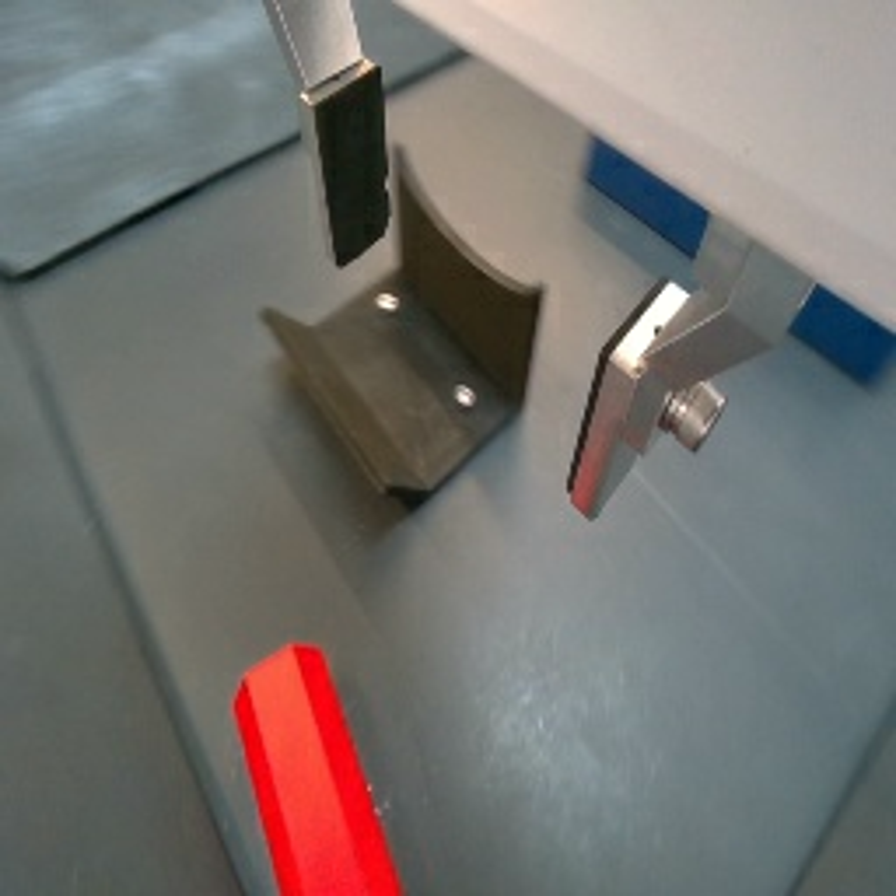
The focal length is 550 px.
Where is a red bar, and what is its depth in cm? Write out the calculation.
Position in the image: (320, 817)
Endpoints: (258, 797), (357, 765)
Span in the image = √((357 − 258)² + (797 − 765)²) = 104 px
Actual span ≈ 3.9 cm
Depth = focal length × actual span / span in the image = 550 × 3.9 / 104 = 20.6 cm
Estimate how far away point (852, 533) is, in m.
0.30
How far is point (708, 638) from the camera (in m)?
0.27
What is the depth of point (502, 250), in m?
0.39
